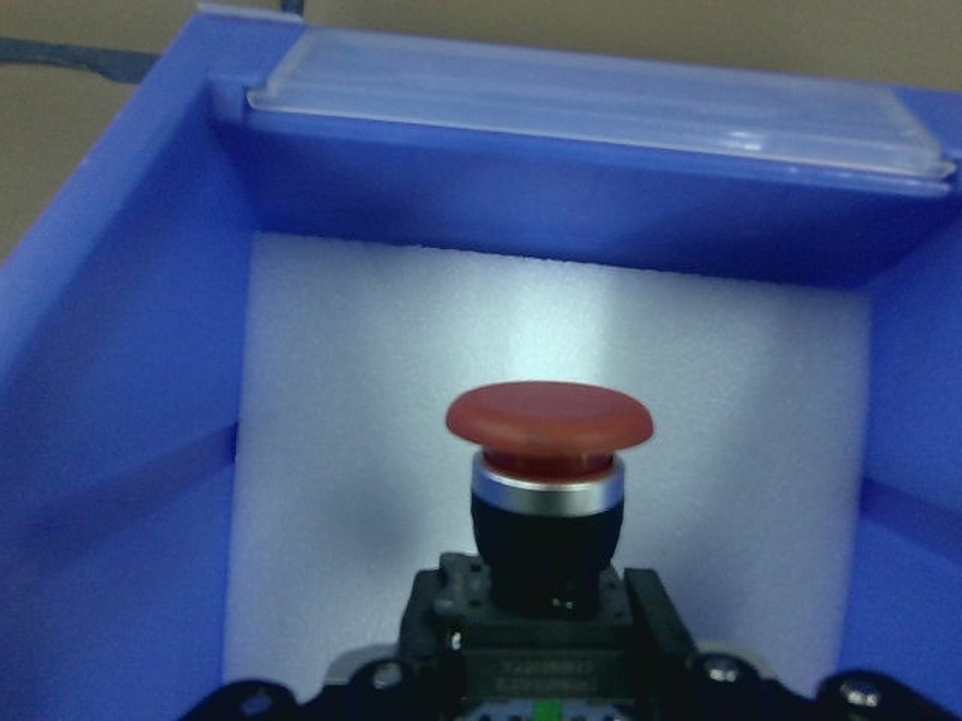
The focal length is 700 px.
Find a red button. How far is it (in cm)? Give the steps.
Location: (538, 428)
Endpoints: (451, 431), (653, 431)
Apparent size = 653 - 451 = 202 px
Physical size ≈ 4.1 cm
Distance = focal length · physical size / apparent size = 700 · 4.1 / 202 = 14.2 cm
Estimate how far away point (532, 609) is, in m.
0.14
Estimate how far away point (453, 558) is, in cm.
15.1
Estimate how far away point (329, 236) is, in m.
0.19
